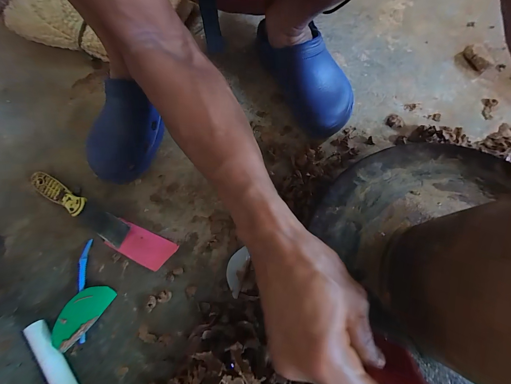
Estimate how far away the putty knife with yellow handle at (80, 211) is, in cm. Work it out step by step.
Opposite edges: (31, 175), (125, 237)
Physical size ≈ 18.0 cm
Apparent size = sqrt((125 - 31)^2 + (237 - 175)^2) = 113 px
Focal length ≈ 230 px
Depth = focal length * physical size / apparent size = 230 * 18.0 / 113 = 36.6 cm
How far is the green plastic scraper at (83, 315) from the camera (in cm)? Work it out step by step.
Opposite edges: (110, 287), (52, 345)
Physical size ≈ 11.2 cm
Apparent size = sqrt((110 - 52)^2 + (345 - 287)^2) = 82 px
Depth = focal length * physical size / apparent size = 230 * 11.2 / 82 = 31.4 cm
